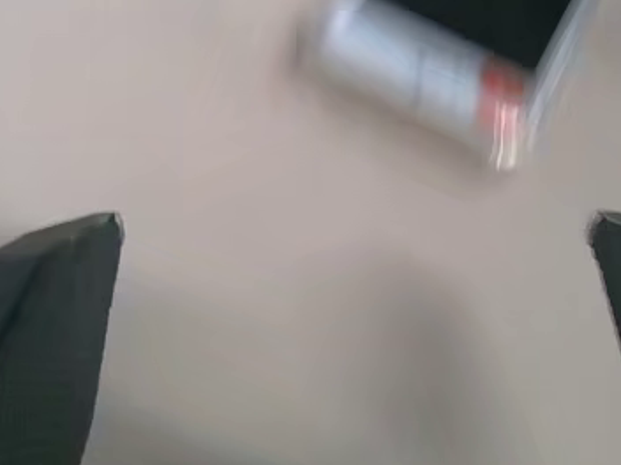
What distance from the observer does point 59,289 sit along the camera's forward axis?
7.7 centimetres

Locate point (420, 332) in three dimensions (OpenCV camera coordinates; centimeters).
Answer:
(2.1, 1.9, 13.4)

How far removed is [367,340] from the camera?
132 mm

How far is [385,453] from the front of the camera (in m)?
0.119

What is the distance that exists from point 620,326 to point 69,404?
7.2 cm

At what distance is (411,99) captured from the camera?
0.171 meters

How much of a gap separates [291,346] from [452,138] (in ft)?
0.225

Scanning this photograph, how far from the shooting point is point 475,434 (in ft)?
0.392

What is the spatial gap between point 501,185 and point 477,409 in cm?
5.8

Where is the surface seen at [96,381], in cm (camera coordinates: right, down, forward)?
(-2.7, 1.9, 8.9)

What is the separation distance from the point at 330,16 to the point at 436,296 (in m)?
0.083

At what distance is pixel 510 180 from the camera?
162 millimetres

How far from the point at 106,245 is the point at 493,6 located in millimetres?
142

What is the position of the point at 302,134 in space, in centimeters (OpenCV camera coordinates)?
(-0.2, -2.3, 16.0)

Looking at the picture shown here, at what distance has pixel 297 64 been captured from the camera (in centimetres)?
17.1

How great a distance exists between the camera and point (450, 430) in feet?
0.396

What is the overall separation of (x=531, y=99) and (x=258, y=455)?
0.114m

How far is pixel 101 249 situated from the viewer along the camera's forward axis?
0.093 m
